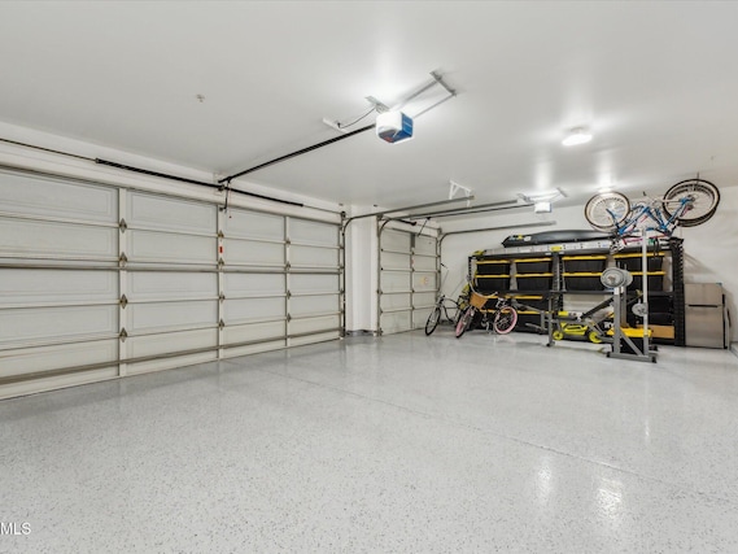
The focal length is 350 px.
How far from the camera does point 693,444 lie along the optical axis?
92.9 inches

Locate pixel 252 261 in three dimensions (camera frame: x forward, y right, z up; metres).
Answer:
(5.31, -1.84, 0.24)

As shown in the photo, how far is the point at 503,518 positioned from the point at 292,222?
5.21m

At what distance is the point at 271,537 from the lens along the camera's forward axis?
4.67 ft

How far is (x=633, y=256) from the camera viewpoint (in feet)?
21.2

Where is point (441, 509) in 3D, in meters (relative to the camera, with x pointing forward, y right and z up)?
(1.63, 0.33, -1.08)

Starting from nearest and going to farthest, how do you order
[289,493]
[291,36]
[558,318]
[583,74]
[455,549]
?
[455,549]
[289,493]
[291,36]
[583,74]
[558,318]

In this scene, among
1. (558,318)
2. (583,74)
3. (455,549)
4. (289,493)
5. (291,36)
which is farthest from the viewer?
(558,318)

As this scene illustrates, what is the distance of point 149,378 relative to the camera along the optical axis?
3912 mm

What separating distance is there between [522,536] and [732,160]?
580 cm

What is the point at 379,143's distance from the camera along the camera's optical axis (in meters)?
3.94

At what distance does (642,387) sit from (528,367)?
112cm

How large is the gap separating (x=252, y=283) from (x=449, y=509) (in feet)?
14.4

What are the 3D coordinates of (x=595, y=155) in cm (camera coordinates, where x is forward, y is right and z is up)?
(448, 282, 153)

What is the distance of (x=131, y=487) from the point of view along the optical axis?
1.76m

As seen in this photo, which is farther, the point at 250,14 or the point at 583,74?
the point at 583,74

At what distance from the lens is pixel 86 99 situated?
2814 mm

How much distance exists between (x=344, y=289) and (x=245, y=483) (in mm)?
5132

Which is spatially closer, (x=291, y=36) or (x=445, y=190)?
(x=291, y=36)

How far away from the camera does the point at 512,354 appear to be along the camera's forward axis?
5278mm

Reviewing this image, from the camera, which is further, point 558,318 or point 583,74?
point 558,318

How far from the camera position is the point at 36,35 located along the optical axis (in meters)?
2.09

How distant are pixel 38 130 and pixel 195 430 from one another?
3457mm
